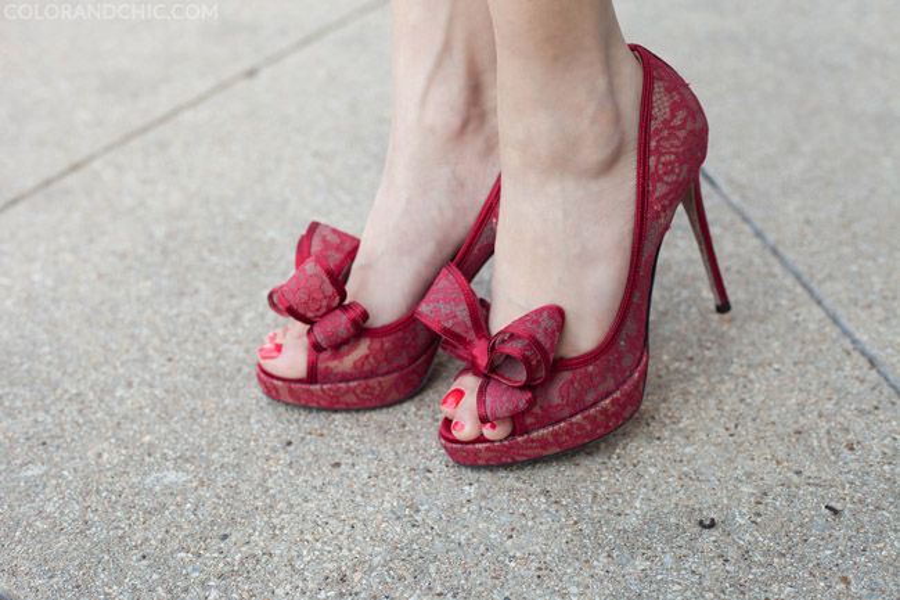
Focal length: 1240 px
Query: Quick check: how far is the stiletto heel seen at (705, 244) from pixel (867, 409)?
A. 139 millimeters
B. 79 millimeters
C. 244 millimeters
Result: A. 139 millimeters
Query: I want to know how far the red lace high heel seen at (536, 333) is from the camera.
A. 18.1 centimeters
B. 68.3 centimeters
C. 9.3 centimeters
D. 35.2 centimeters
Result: B. 68.3 centimeters
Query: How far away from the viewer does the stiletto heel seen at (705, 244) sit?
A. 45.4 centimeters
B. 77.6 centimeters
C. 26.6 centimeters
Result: B. 77.6 centimeters
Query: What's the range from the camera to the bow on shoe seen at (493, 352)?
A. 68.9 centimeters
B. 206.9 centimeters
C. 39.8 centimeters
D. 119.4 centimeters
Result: A. 68.9 centimeters
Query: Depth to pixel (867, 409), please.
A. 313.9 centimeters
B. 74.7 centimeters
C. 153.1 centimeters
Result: B. 74.7 centimeters
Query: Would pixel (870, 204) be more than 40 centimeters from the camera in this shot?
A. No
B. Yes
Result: B. Yes
